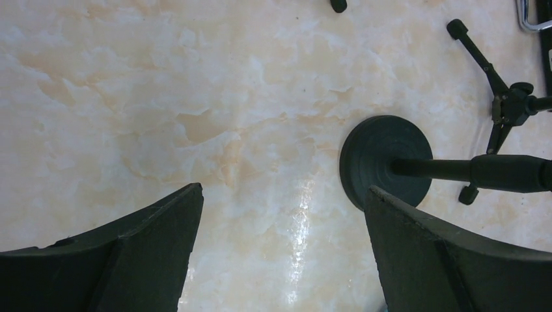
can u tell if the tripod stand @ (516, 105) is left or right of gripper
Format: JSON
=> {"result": "right"}
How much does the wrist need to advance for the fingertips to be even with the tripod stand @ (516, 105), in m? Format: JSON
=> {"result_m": 0.166}
